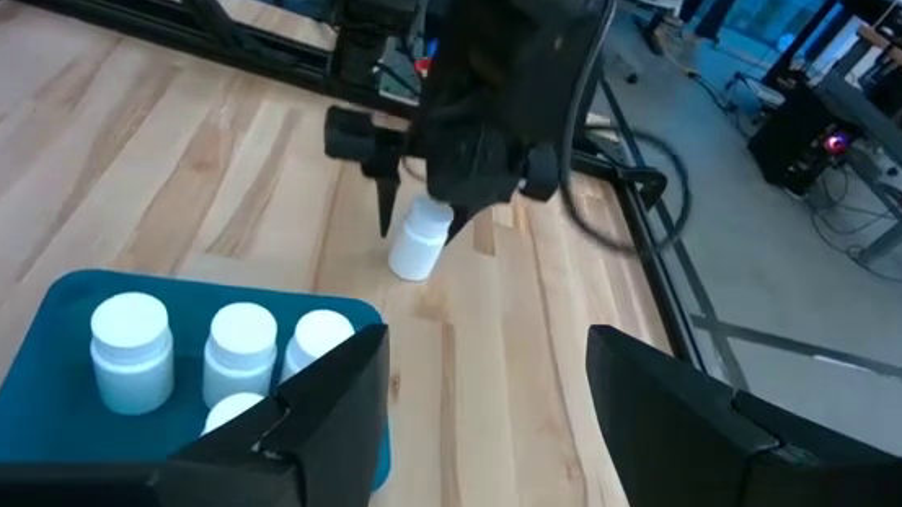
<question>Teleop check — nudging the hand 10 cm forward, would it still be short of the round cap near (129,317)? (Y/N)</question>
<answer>Y</answer>
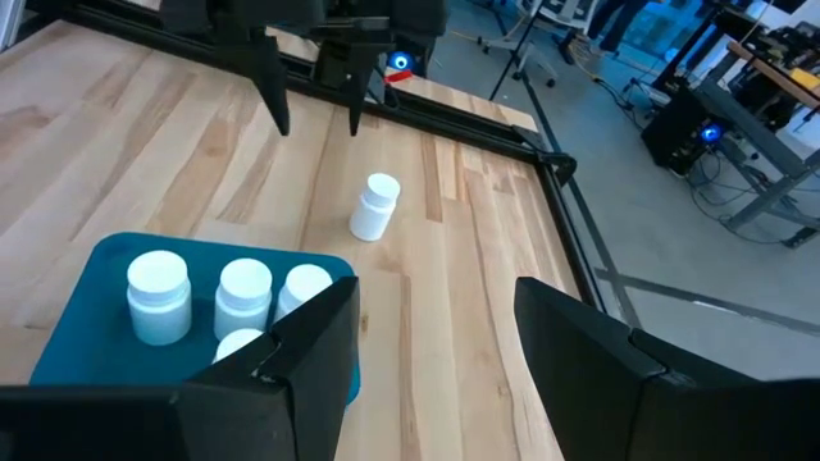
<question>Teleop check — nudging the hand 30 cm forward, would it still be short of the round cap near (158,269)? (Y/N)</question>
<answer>N</answer>
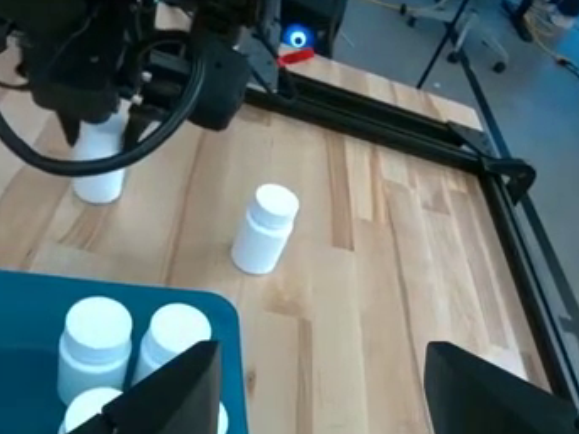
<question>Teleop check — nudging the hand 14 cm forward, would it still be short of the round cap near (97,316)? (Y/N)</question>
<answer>Y</answer>
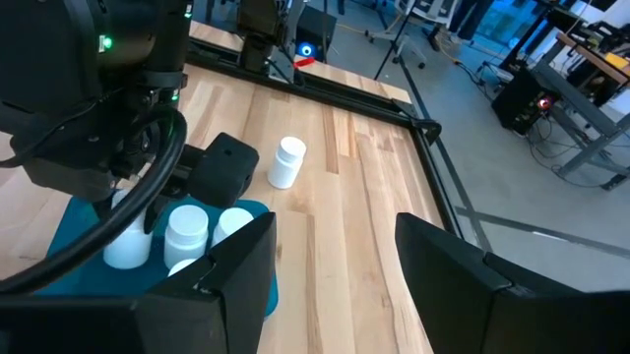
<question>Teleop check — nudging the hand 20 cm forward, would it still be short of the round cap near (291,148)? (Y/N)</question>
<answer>Y</answer>
